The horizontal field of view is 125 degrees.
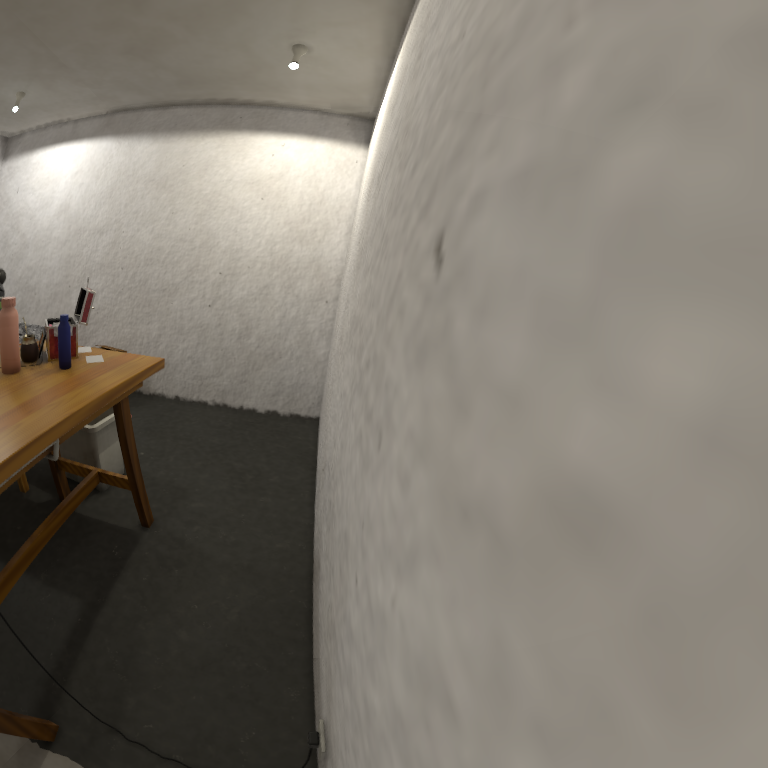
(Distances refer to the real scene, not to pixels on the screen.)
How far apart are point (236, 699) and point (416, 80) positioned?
5.251 feet

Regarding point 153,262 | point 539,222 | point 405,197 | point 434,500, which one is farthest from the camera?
point 153,262

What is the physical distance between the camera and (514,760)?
0.06 m

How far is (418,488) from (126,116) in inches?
145.93

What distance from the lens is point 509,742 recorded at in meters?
0.07

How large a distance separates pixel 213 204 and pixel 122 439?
2.03 metres

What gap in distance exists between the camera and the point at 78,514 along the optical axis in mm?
1159

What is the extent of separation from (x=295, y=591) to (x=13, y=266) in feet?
13.20

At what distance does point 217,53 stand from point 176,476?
258.3cm

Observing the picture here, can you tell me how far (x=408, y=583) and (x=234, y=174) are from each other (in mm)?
2944

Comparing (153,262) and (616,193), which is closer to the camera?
(616,193)

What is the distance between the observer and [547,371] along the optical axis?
0.344ft

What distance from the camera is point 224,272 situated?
2464 millimetres

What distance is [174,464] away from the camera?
182.2cm

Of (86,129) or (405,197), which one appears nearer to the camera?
(405,197)

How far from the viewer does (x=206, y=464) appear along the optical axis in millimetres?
1923

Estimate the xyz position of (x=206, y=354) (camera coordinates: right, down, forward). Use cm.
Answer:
(-145.0, -24.1, 262.6)

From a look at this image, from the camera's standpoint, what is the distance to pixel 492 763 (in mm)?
69

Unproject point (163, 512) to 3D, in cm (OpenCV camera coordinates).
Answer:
(-108.2, 63.0, 141.6)

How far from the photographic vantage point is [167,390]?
265.3cm

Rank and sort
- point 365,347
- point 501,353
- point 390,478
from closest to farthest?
1. point 501,353
2. point 390,478
3. point 365,347

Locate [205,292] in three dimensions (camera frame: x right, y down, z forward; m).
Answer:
(-1.413, -0.724, 2.483)

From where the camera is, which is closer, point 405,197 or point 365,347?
point 405,197
